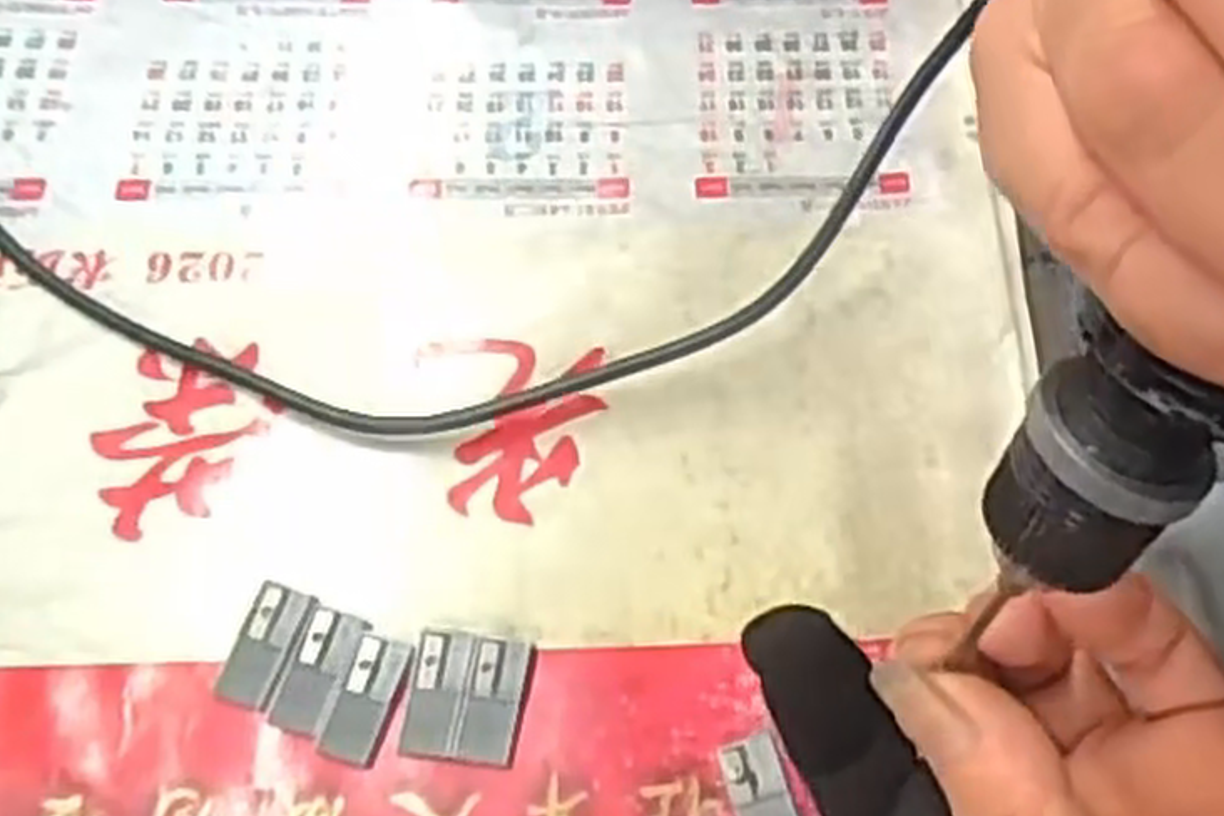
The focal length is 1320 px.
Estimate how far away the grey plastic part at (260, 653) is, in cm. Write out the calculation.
Edge pixels: (292, 589), (235, 705)
Actual span ≈ 3.0 cm
Span in the image = √((292 - 235)² + (705 - 589)²) = 129 px
Distance from the camera = focal length · actual span / span in the image = 1320 · 3.0 / 129 = 30.7 cm
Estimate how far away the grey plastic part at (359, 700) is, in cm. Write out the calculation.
Edge pixels: (389, 637), (340, 762)
Actual span ≈ 3.1 cm
Span in the image = √((389 - 340)² + (762 - 637)²) = 134 px
Distance from the camera = focal length · actual span / span in the image = 1320 · 3.1 / 134 = 30.5 cm
